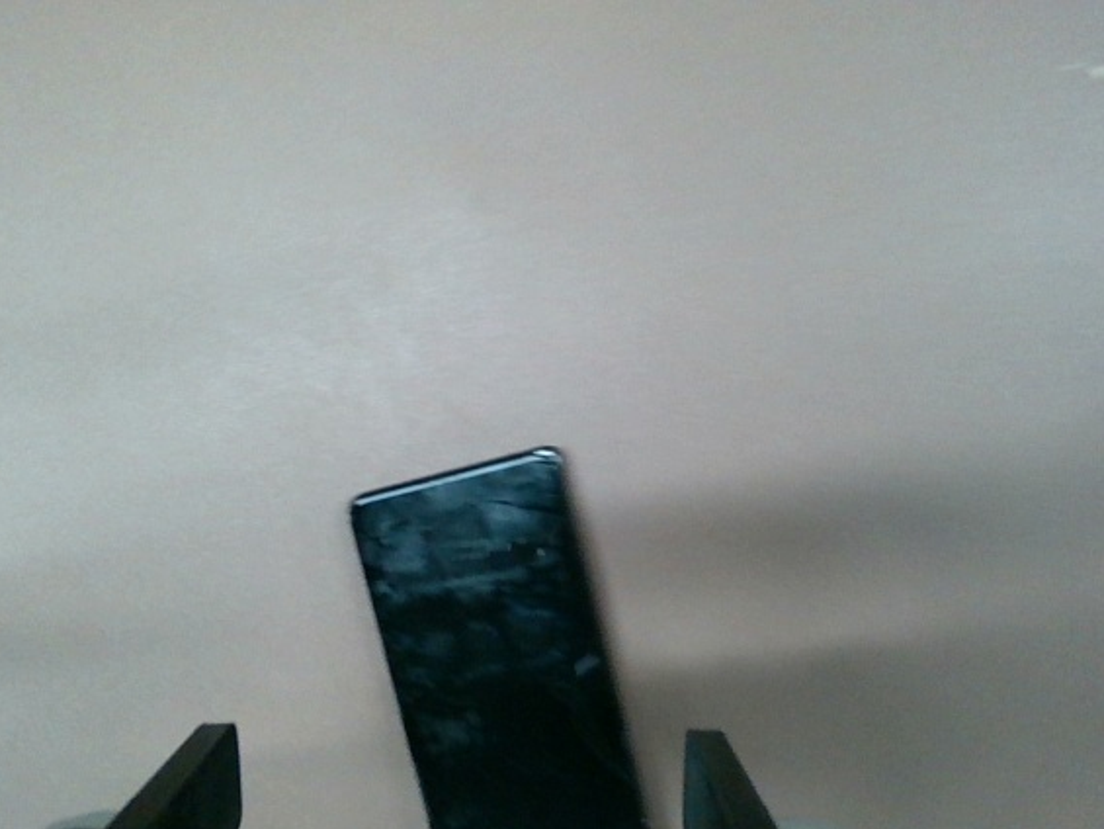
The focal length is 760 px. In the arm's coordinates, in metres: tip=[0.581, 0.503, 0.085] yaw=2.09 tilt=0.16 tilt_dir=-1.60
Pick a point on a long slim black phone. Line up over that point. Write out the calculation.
Long slim black phone: pixel (505, 687)
Where the gripper would land: (519, 644)
Gap right in the image ~ -0.005 m
Gap up in the image ~ -0.015 m
Image right, in the arm's axes = (cos(yaw), sin(yaw)) = (cos(2.09), sin(2.09)) = (-0.496, 0.868)
Image up, in the arm's axes = (-sin(yaw), cos(yaw)) = (-0.868, -0.496)
Move = gap right * image right + gap up * image up = -0.005 * (-0.496, 0.868) + (-0.015) * (-0.868, -0.496) = (0.015, 0.003) m
New position = tip + move = (0.581, 0.503) + (0.015, 0.003) = (0.596, 0.506) m
Distance to move = sqrt(0.015**2 + 0.003**2) = 0.015 m
Lined up already (within 0.02 m)? 0.015 < 0.02, so yes
